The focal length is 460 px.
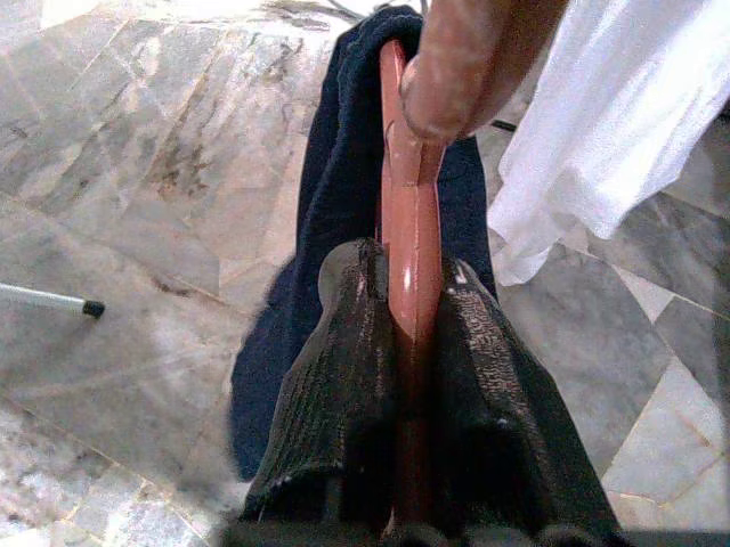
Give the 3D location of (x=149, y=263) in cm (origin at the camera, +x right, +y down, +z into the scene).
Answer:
(-43.5, -1.0, 93.1)

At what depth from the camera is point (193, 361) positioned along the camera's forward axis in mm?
827

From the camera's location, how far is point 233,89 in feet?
4.135

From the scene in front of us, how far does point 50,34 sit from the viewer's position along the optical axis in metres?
1.355

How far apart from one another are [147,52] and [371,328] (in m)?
1.549

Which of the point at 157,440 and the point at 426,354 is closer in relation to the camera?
the point at 426,354

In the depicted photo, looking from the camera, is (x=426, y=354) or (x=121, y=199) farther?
(x=121, y=199)

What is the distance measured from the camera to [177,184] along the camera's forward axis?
1.051 metres

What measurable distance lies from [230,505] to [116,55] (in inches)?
49.12

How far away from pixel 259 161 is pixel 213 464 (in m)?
0.677

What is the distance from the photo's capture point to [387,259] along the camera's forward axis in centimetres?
7.9

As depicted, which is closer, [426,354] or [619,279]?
[426,354]

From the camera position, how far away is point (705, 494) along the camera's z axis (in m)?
0.780

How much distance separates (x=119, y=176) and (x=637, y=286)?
1172 mm

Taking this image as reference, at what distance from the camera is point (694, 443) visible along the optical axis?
82.1 cm

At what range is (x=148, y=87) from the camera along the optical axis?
124.4 cm

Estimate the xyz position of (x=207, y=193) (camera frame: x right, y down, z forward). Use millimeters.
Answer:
(-358, -169, 1041)

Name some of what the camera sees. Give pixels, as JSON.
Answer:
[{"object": "red hanger", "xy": [407, 228]}]
